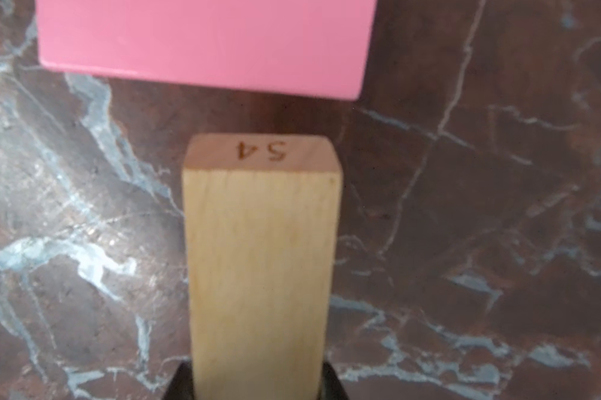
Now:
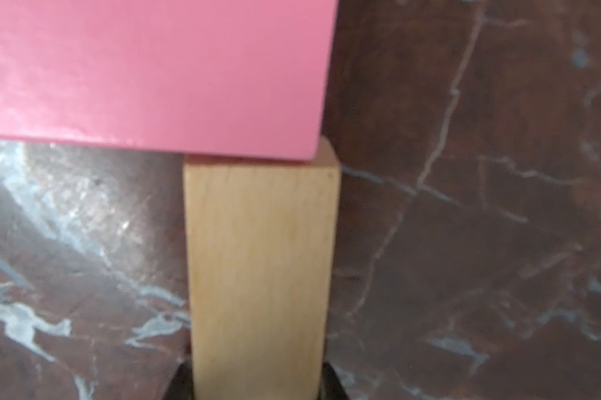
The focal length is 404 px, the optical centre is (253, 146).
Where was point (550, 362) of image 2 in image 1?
[556, 298]
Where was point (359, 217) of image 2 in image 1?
[389, 160]
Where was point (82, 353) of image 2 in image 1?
[144, 292]
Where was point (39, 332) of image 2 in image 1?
[107, 271]
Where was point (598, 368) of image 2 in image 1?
[598, 304]
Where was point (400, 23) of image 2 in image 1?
out of view
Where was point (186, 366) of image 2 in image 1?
on the gripper
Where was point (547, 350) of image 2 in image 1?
[553, 287]
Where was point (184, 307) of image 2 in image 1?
hidden
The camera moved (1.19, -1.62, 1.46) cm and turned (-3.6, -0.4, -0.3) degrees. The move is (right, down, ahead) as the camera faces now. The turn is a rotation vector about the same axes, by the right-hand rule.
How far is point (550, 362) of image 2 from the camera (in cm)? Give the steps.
In image 1: (556, 298)
Lens distortion: small, but non-square pixels can throw off triangulation
Depth ≈ 9.6 cm
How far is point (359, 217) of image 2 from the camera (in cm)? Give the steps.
In image 1: (389, 160)
Lens distortion: small
With the camera's turn undone = (389, 160) rotated by (3.6, 0.4, 0.3) degrees = (392, 135)
Shift in y = 135 - 217 = -82 px
Pixels from centre = 135 - 146 = -11 px
Depth = (focal length × move down - pixels from centre × move ahead) / shift = (404 × (-1.62) - (-11) × 1.46) / (-82) = (-654.48 - (-16.06)) / (-82) = -638.42 / (-82) = 7.8 cm
